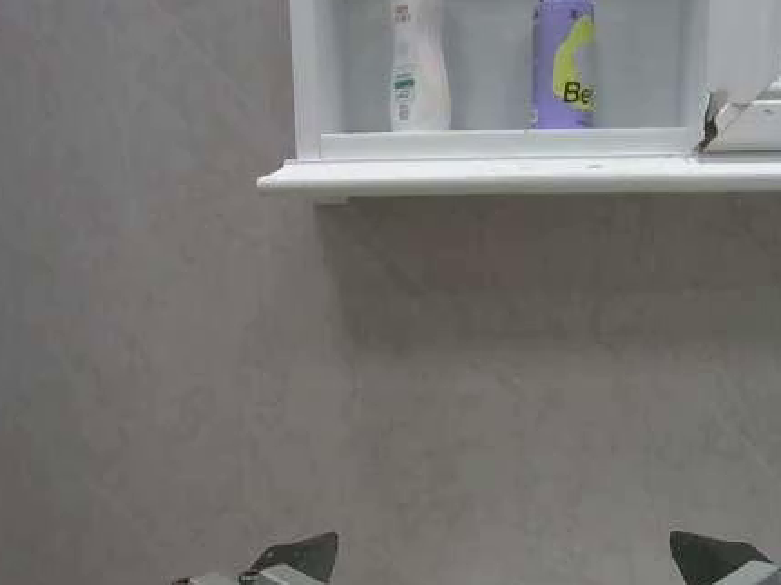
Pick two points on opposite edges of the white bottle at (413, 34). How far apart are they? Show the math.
Actual size ≈ 3.7 cm
Edges: (392, 35), (443, 34)
Size in pixels = sqrt((443 - 392)^2 + (35 - 34)^2) = 51 px
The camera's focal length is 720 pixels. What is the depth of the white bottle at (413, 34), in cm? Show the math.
Distance from the camera = focal length * actual size / size in pixels = 720 * 3.7 / 51 = 52.2 cm
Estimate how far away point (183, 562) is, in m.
0.690
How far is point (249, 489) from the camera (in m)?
0.668
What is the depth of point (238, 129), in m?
0.605
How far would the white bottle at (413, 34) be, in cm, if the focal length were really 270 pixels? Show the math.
Distance from the camera = focal length * actual size / size in pixels = 270 * 3.7 / 51 = 19.6 cm
